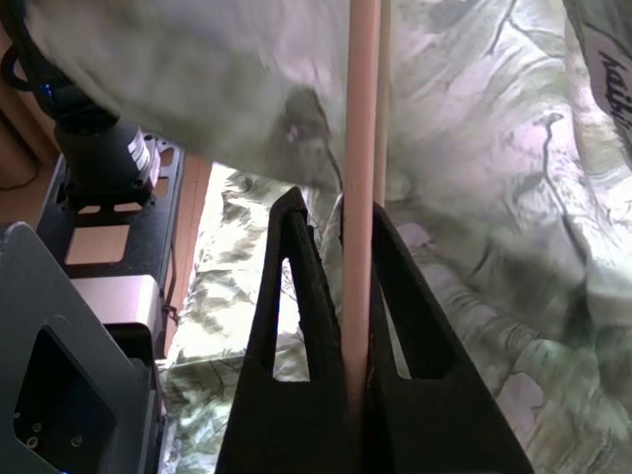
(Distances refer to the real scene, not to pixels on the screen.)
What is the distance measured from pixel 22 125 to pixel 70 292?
4.866 feet

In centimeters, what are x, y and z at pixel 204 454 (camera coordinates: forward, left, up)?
(39.0, 8.0, -15.4)

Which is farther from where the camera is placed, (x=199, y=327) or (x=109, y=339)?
(x=199, y=327)

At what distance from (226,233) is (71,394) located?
20.6cm

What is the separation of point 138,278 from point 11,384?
0.259m

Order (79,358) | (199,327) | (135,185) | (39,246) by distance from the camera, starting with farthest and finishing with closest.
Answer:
(135,185) → (199,327) → (79,358) → (39,246)

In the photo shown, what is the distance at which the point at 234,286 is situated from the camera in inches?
18.68

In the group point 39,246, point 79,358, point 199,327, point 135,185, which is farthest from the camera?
point 135,185

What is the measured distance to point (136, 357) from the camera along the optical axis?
49.3cm

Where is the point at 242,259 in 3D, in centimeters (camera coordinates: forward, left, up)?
(48.7, 6.5, -1.9)

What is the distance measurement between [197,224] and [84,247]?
4.90 inches

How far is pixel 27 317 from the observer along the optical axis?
28.4 centimetres

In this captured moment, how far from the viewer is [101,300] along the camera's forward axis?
0.505m

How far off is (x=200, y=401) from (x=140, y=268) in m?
0.175

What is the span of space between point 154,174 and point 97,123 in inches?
3.93

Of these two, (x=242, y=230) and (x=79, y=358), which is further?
(x=242, y=230)

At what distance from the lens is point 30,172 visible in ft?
5.520

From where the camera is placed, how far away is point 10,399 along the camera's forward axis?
26.4 centimetres

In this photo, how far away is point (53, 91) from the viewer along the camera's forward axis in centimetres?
48.8

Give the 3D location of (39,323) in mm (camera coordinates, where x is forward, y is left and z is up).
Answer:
(296, 152, -48)

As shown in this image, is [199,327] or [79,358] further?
[199,327]

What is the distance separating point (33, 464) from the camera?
27.8cm

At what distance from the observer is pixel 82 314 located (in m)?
0.349
